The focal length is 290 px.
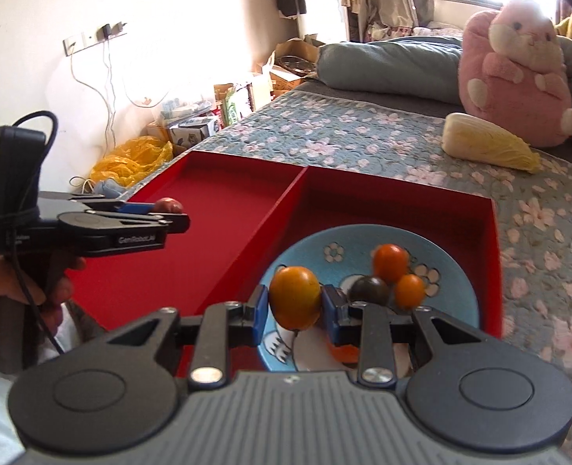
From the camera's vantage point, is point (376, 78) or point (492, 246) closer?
point (492, 246)

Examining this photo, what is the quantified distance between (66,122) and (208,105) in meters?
0.715

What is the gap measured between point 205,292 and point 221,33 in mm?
1822

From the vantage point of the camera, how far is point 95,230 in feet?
0.503

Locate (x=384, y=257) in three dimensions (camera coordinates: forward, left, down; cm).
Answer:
(27.0, -9.5, 2.5)

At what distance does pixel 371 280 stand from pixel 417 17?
235.3 centimetres

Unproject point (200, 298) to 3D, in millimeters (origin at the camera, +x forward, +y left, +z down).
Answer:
(304, 93, 73)

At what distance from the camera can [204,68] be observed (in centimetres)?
151.3

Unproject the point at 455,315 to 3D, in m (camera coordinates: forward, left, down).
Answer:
(0.231, -0.156, 0.078)

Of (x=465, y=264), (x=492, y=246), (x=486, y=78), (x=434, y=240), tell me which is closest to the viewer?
(x=492, y=246)

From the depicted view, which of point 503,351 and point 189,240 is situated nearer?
point 503,351

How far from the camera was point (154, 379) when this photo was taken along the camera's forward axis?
5.3cm

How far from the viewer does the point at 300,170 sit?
0.429 metres

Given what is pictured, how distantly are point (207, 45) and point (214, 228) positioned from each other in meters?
1.599

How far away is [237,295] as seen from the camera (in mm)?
270

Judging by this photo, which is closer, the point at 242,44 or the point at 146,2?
the point at 146,2

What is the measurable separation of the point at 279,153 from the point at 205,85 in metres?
0.978

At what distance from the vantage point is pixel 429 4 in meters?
1.508

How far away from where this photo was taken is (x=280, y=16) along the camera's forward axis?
1.874m

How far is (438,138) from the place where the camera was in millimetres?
513

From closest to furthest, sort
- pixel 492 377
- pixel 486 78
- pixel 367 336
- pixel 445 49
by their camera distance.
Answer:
pixel 492 377 → pixel 367 336 → pixel 486 78 → pixel 445 49

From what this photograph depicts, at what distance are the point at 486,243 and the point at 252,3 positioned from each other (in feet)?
7.111

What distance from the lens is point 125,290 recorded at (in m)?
0.320
